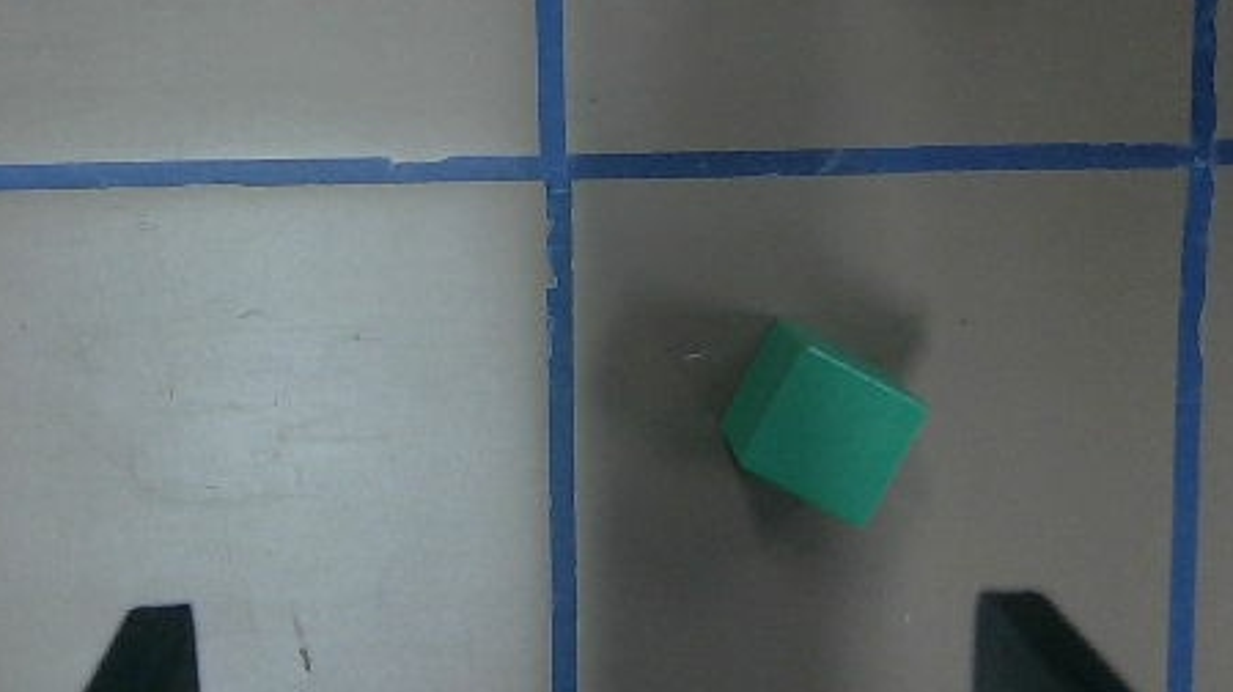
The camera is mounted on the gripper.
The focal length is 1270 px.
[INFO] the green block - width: 6.1 centimetres
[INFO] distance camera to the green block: 43.3 centimetres
